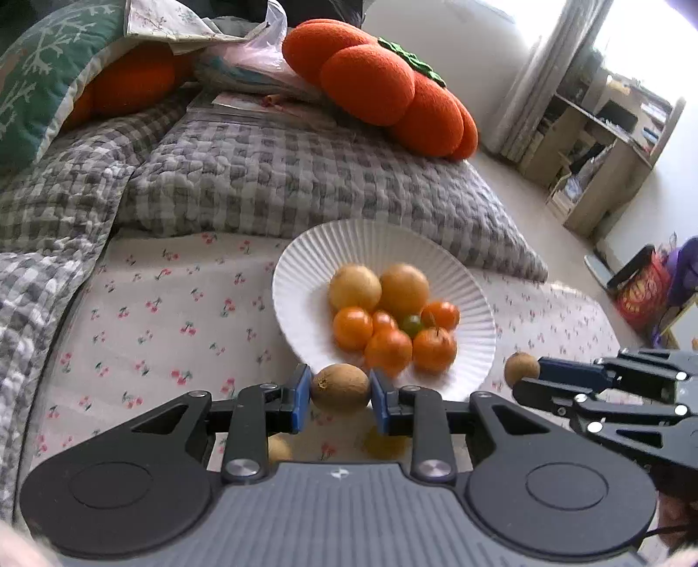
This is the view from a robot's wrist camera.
[request] How far is the oval brown fruit at x=340, y=387 from me, looking through this camera? Answer in a sentence.
[reply] As far as I can tell, the oval brown fruit at x=340, y=387 is 5.5 inches from the camera.
[request] How much distance separates the camera from the spot at pixel x=324, y=43? Answer in a sentence.
[reply] Relative to the camera, the spot at pixel x=324, y=43 sits at a depth of 13.7 inches.
[request] Is the spot at pixel x=235, y=27 or is the spot at pixel x=332, y=395 the farther one from the camera? Answer in a sentence.
[reply] When the spot at pixel x=235, y=27 and the spot at pixel x=332, y=395 are compared by camera distance, the farther is the spot at pixel x=235, y=27.
[request] Find the depth of the spot at pixel x=266, y=151. Answer in a sentence.
[reply] Seen from the camera, the spot at pixel x=266, y=151 lies at a depth of 13.5 inches.
[request] Work out how far the spot at pixel x=552, y=66 is from the camera's viewpoint. Answer in a sentence.
[reply] The distance from the camera to the spot at pixel x=552, y=66 comes out to 54.7 inches.
